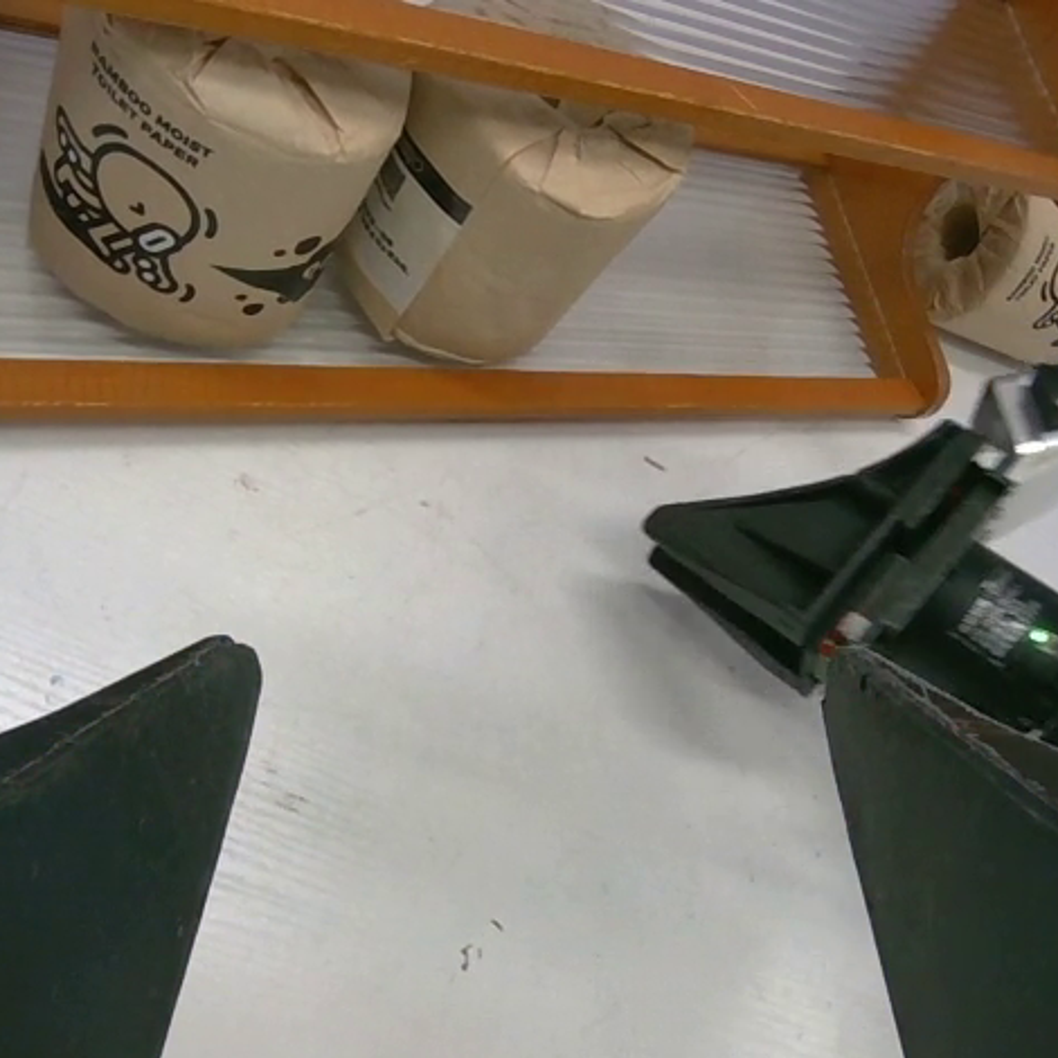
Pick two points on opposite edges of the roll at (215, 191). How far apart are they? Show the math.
Real size: about 9.8 cm
Edge pixels: (40, 158), (350, 217)
Size in the image = sqrt((350 - 40)^2 + (217 - 158)^2) = 316 px
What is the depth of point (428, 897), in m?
0.345
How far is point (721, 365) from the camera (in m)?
0.519
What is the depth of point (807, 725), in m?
0.457
